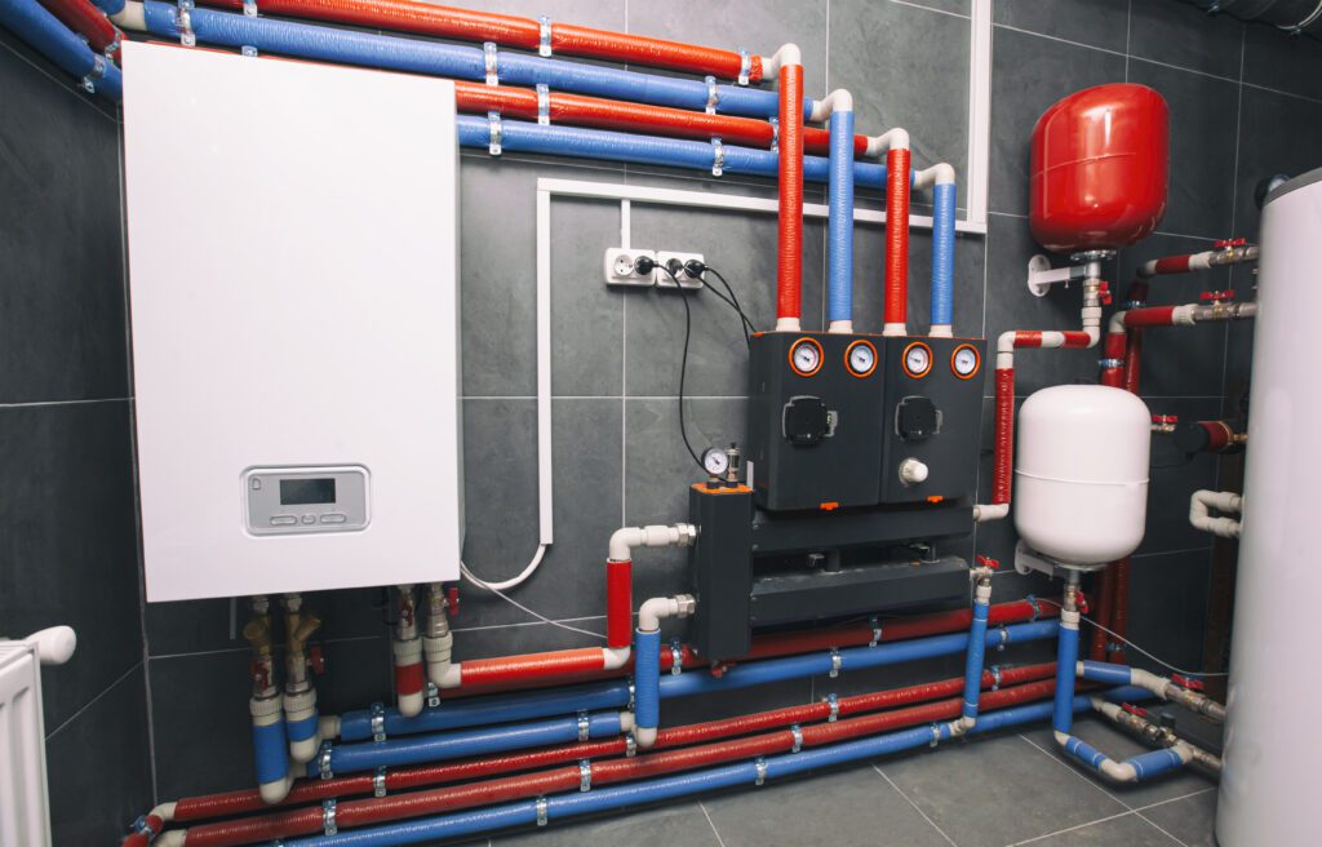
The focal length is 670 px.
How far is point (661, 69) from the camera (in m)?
1.091
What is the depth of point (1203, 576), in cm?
149.0
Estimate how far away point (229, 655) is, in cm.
99.6
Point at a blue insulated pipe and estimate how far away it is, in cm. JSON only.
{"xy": [839, 221], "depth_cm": 106.4}
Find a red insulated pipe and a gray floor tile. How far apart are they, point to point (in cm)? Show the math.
Red insulated pipe: at (622, 765), depth ≈ 107.4 cm
Gray floor tile: at (824, 812), depth ≈ 109.4 cm
Difference across the image ≈ 33.9 cm
Depth difference = 109.4 - 107.4 = 2.0 cm
Distance = sqrt(difference across the image^2 + depth difference^2) = sqrt(33.9^2 + 2.0^2) = 34.0 cm
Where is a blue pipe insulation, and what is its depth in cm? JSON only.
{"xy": [673, 683], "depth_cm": 109.0}
